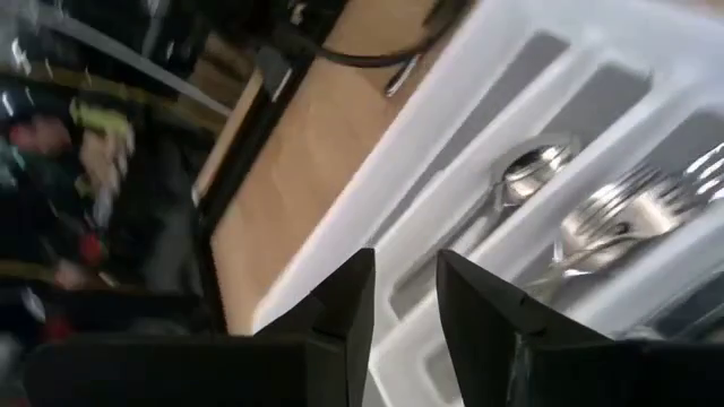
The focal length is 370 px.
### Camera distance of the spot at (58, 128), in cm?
236.5 cm

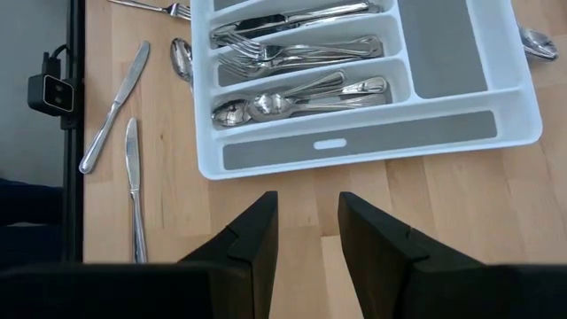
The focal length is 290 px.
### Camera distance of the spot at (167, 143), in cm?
40.7 cm

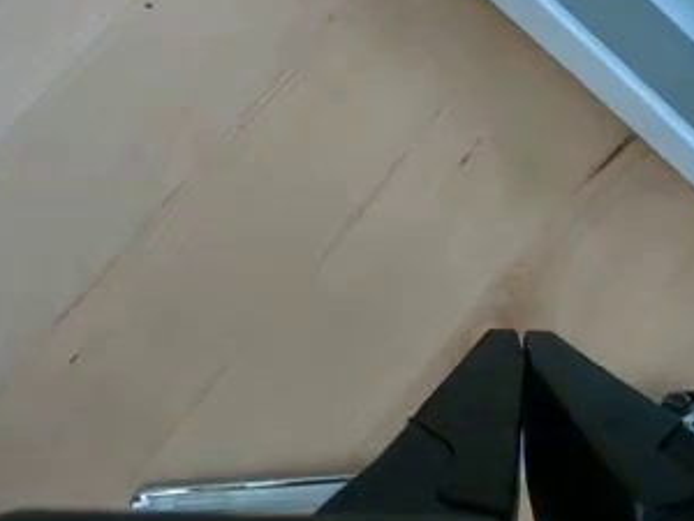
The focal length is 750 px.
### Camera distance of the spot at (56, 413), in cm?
22.5 cm

